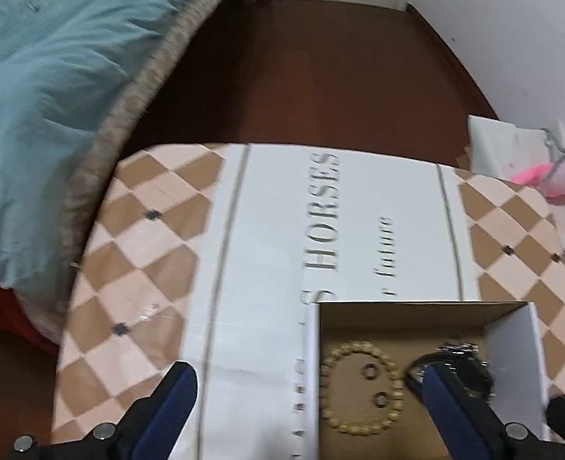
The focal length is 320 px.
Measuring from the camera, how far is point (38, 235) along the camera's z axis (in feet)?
0.847

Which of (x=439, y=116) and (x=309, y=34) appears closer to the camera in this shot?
(x=439, y=116)

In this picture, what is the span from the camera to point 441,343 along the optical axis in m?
0.241

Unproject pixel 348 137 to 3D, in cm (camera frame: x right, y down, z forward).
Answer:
(21.6, -31.3, 102.7)

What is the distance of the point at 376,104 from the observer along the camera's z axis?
1.135 m

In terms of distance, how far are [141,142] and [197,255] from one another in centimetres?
90.9

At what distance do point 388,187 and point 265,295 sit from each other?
177 mm

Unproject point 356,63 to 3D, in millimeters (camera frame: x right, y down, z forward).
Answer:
(317, -776, 1304)

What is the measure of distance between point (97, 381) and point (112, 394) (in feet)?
0.065

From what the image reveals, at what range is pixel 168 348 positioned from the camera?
0.798 ft

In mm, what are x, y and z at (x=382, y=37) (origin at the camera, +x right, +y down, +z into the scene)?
(527, -1108, 1507)

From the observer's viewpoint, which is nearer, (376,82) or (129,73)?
(129,73)

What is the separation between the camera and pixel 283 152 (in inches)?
14.01

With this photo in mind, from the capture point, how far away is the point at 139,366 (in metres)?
0.234

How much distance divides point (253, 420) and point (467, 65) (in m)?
1.647

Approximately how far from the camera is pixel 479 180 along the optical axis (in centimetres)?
34.5

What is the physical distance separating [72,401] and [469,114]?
5.043ft

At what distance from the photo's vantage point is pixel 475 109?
117.7cm

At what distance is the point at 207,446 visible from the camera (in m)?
0.201

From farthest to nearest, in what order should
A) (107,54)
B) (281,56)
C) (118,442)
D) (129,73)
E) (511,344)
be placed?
(281,56) > (129,73) > (107,54) > (511,344) > (118,442)

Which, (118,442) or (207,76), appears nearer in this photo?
(118,442)

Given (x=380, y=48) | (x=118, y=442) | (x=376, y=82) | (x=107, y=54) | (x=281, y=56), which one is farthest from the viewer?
(x=380, y=48)

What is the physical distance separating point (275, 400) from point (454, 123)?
1.274 m
